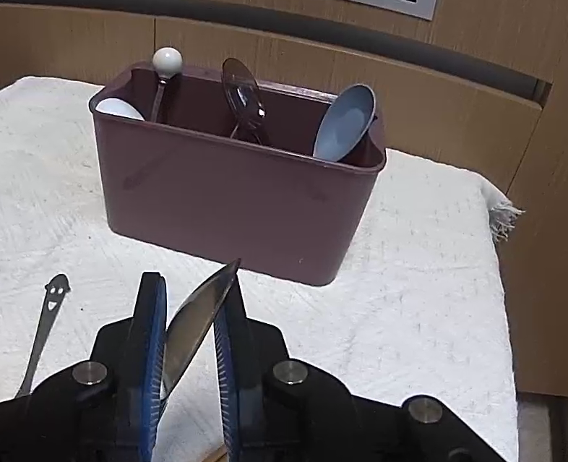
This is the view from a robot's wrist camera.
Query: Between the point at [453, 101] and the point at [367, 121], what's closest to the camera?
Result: The point at [367, 121]
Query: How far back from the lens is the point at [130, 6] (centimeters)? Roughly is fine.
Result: About 43cm
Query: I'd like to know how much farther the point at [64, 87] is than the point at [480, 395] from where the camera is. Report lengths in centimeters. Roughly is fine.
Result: About 20cm
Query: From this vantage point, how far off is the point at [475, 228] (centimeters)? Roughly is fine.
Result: About 40cm
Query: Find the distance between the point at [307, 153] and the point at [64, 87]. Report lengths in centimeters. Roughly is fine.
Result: About 33cm
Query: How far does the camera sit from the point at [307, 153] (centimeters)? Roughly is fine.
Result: About 33cm
